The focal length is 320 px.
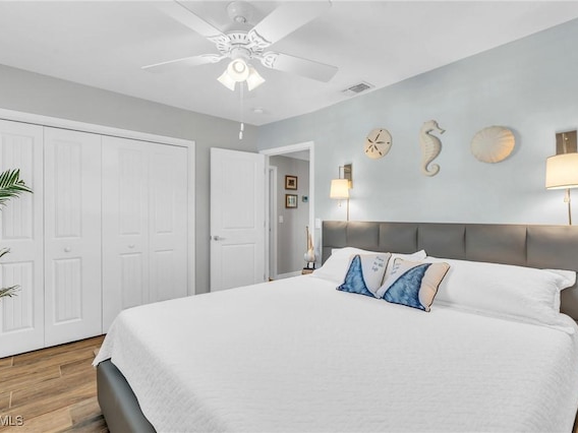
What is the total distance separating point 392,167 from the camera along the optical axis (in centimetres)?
309

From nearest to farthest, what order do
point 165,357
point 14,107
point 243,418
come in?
1. point 243,418
2. point 165,357
3. point 14,107

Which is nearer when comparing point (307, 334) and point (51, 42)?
point (307, 334)

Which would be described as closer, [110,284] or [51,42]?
[51,42]

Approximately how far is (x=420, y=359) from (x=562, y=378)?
590 mm

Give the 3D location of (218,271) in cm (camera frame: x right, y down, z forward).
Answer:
(-89, 69, 393)

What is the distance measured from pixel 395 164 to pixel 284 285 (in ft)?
5.15

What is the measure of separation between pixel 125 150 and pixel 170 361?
2683 mm

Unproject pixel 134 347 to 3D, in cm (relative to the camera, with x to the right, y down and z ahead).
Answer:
(-78, 66, 157)

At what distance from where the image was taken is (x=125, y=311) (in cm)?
193

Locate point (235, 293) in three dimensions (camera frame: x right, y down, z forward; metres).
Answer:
(-0.40, 0.57, 2.34)

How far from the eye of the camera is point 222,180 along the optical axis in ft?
13.0

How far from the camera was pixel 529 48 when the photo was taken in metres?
2.27

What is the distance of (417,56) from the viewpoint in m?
2.52

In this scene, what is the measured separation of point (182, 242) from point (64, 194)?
1282 millimetres

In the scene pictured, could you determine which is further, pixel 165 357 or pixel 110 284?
pixel 110 284

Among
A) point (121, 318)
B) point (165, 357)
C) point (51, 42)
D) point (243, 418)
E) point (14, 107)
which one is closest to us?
point (243, 418)

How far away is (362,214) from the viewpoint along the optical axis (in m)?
3.31

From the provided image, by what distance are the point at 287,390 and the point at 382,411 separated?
0.31m

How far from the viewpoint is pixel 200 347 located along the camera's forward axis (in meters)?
1.42

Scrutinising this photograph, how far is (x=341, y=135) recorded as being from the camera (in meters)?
3.53

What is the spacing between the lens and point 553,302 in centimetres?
186

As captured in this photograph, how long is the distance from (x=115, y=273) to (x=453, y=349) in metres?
3.12
